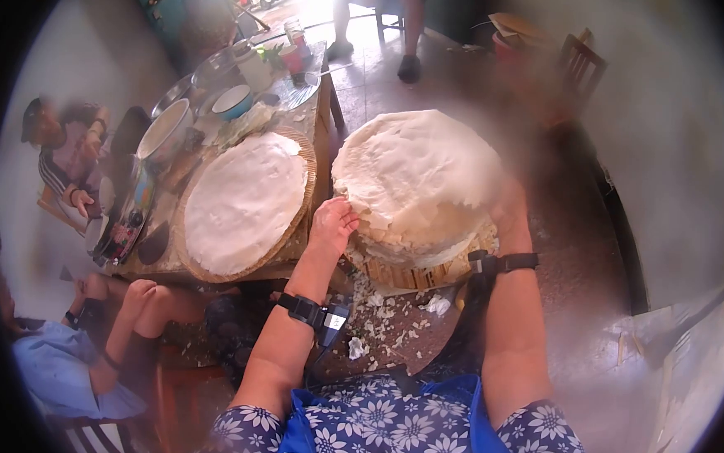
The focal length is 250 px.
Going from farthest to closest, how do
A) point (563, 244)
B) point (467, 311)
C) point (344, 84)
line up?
point (344, 84)
point (563, 244)
point (467, 311)

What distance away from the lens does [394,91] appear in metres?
1.278

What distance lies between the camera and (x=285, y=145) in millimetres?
549

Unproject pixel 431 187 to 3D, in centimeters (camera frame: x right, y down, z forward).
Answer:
(13.1, -7.5, 46.6)

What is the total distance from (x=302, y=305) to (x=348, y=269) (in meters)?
0.540

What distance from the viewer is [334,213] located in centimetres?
41.3

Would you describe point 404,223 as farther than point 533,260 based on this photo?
Yes

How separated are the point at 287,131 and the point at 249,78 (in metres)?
0.291

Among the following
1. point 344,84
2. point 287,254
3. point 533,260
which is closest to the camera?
point 533,260

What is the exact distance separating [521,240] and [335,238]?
0.977 feet

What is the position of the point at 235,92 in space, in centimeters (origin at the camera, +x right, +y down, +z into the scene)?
(-39.4, -40.6, 62.7)

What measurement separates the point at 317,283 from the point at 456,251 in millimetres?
368

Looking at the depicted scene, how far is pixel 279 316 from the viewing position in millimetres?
339

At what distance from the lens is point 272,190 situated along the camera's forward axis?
0.500 metres

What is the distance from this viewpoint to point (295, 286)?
0.367 meters

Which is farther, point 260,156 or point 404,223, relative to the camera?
point 260,156

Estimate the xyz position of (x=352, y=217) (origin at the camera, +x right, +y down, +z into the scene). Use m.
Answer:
(-0.018, -0.018, 0.493)

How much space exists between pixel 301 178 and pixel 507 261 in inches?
16.10

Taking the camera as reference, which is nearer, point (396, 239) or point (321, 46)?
point (396, 239)

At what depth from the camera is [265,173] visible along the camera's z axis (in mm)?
519

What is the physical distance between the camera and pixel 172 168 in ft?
2.081

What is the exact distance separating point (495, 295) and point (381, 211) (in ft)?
0.862

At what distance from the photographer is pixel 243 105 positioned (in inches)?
25.50
